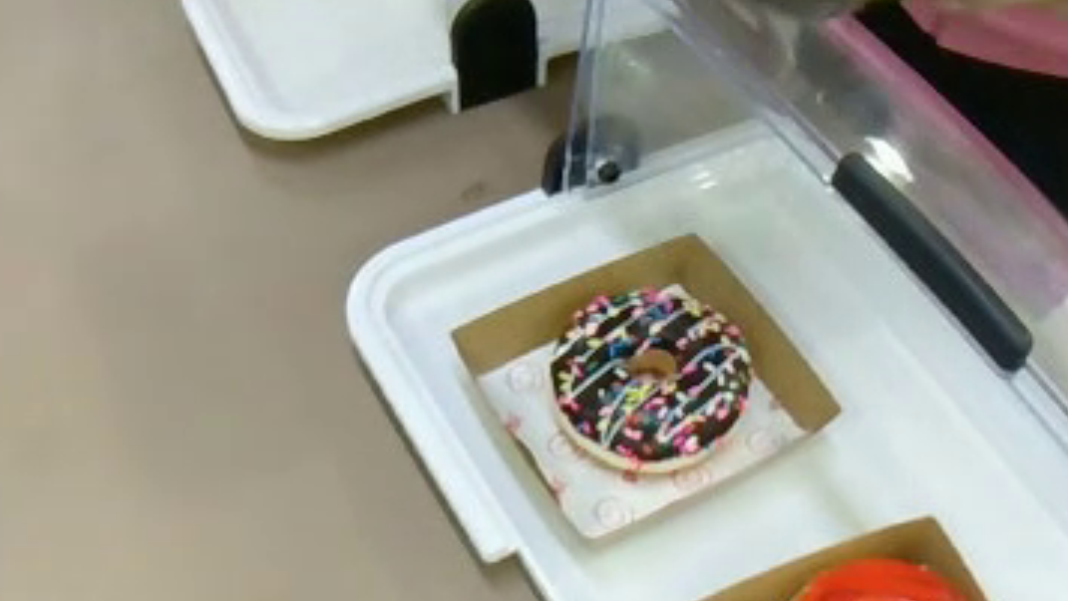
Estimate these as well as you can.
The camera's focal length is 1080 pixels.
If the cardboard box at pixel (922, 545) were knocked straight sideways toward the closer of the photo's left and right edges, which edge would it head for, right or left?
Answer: right
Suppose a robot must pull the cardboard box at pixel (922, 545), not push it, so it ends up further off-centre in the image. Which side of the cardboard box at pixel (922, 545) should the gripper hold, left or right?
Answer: right
